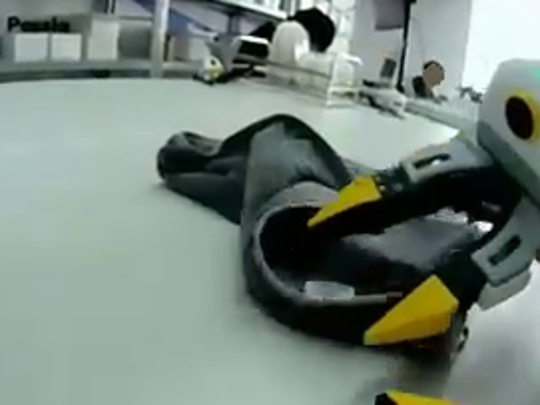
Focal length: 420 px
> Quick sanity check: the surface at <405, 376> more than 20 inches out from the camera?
nope
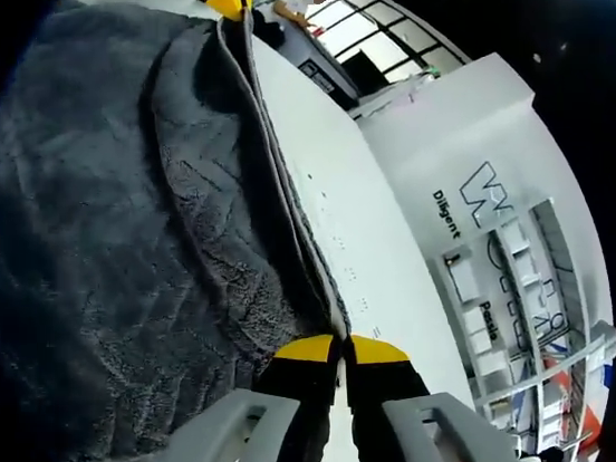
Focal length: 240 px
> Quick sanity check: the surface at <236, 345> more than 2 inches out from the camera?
yep
